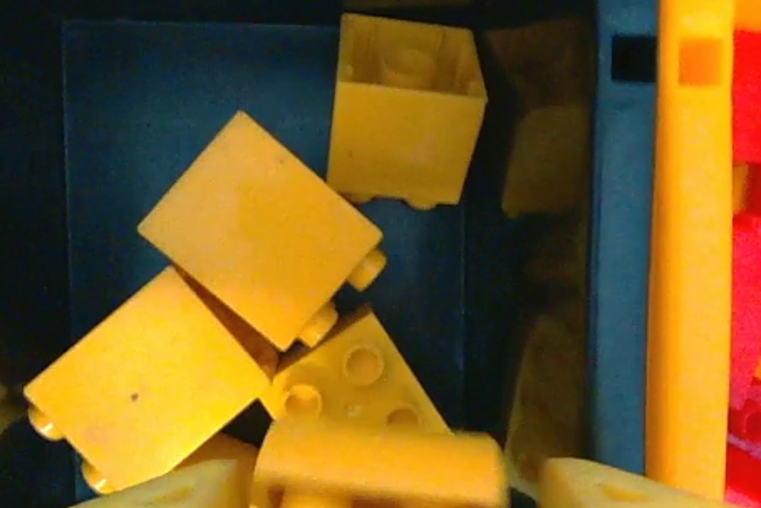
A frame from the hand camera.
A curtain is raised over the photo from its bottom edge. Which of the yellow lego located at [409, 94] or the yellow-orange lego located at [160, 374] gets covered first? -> the yellow-orange lego
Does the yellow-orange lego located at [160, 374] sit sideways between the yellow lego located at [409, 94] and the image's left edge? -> yes
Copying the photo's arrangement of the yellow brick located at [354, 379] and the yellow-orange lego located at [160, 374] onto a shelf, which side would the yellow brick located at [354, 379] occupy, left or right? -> right
